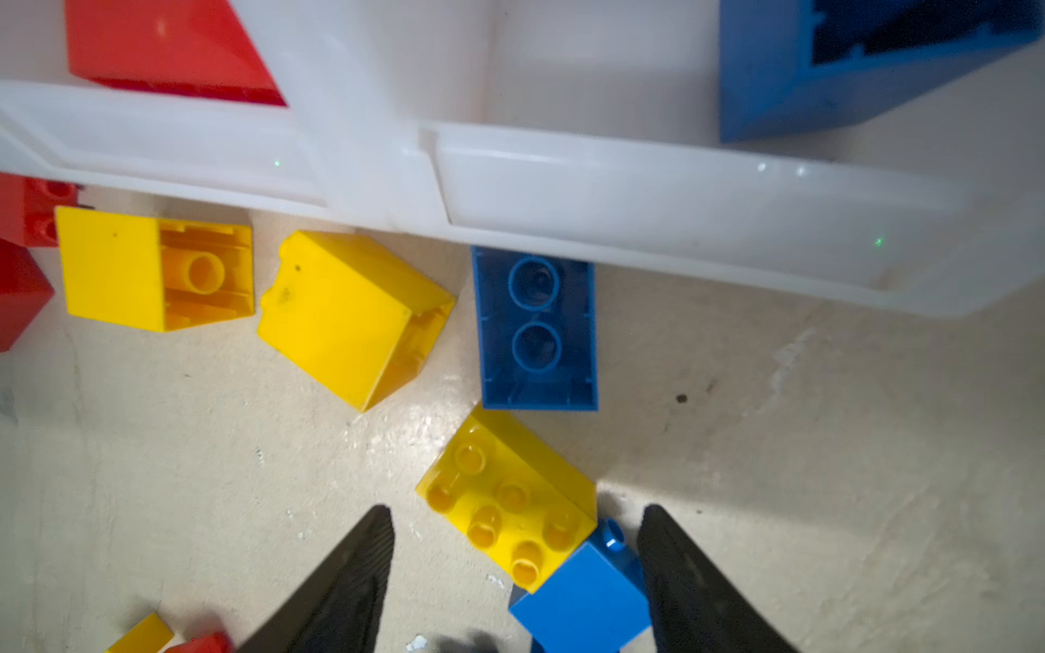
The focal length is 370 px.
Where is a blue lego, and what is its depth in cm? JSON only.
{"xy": [535, 293], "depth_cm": 10.1}
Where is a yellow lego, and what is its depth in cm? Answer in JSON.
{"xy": [354, 314], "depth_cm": 9.7}
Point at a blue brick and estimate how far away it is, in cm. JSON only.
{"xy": [585, 613], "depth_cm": 11.6}
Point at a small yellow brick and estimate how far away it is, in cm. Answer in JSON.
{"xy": [150, 631], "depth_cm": 17.6}
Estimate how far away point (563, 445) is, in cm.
12.6
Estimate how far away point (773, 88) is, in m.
0.066
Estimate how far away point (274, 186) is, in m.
0.091
